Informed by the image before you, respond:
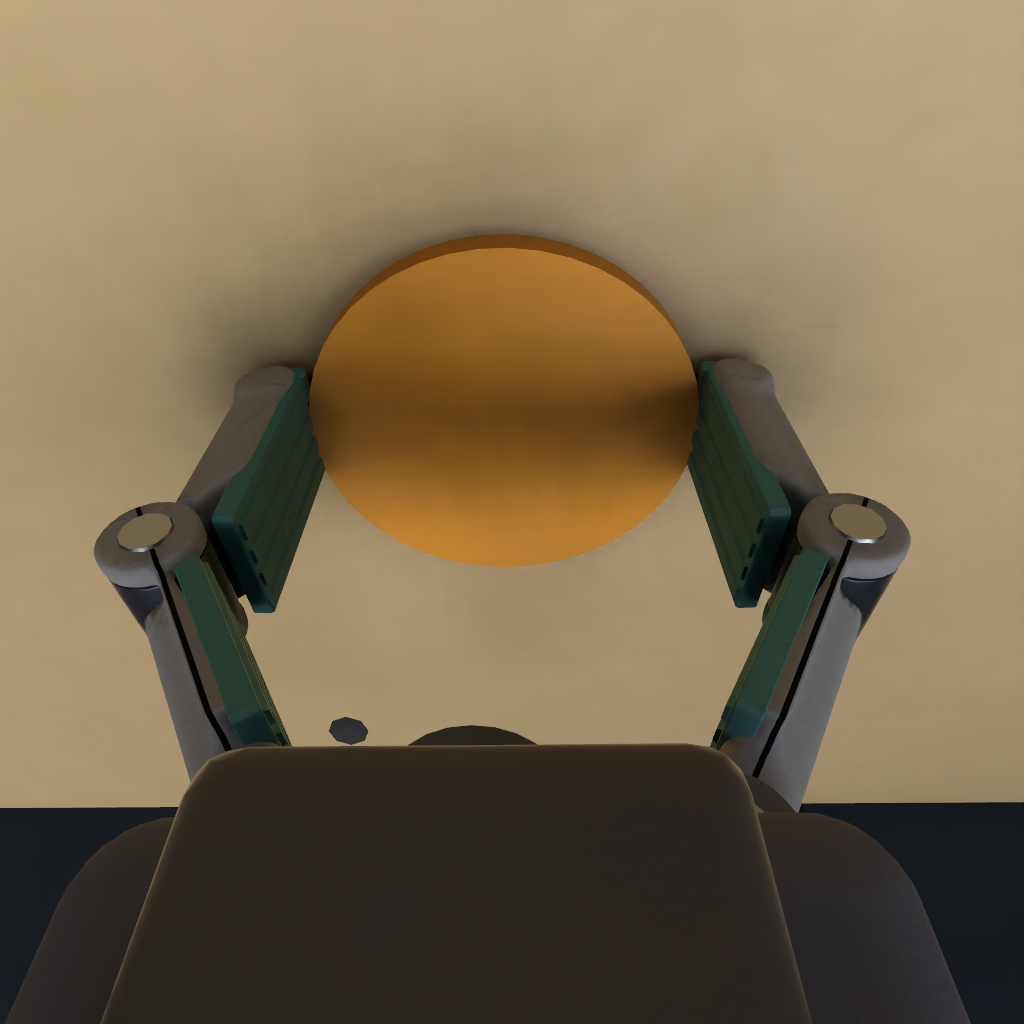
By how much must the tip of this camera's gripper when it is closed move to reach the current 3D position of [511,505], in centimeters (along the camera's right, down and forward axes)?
(0.2, 1.5, 1.5)

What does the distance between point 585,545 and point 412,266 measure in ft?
0.254

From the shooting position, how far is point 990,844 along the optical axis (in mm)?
667

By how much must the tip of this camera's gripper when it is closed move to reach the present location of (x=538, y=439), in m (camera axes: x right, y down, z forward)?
(0.007, 0.001, 0.002)

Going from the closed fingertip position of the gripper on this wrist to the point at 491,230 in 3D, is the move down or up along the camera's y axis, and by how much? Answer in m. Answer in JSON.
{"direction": "up", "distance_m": 0.033}

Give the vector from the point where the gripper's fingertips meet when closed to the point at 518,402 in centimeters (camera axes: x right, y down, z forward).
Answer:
(0.3, -0.5, -0.4)

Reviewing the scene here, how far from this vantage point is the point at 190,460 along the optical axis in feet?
0.495

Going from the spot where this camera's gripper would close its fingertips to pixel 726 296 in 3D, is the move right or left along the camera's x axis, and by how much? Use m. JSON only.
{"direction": "right", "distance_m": 0.042}

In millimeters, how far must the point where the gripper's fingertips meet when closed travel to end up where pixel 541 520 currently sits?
28

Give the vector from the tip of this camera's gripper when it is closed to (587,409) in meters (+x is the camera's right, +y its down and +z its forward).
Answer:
(0.017, -0.004, -0.003)

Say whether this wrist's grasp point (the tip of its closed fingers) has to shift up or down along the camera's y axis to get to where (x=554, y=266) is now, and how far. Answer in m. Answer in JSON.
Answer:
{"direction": "up", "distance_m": 0.025}

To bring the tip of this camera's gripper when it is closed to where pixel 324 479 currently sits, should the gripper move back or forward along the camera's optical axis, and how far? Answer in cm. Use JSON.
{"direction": "forward", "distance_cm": 2.0}

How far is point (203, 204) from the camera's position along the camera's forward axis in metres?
0.112

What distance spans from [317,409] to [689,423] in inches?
2.98

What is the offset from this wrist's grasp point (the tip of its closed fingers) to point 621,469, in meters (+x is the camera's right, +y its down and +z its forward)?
(0.025, 0.007, 0.008)

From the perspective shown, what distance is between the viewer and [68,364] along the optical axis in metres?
0.134

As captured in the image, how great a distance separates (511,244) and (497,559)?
77 millimetres

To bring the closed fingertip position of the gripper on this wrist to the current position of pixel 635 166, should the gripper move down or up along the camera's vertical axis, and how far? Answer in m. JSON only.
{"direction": "up", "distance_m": 0.040}

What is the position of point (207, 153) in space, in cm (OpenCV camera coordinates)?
(-4.9, -5.8, 10.7)

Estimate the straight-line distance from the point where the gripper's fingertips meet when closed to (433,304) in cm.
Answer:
3.0
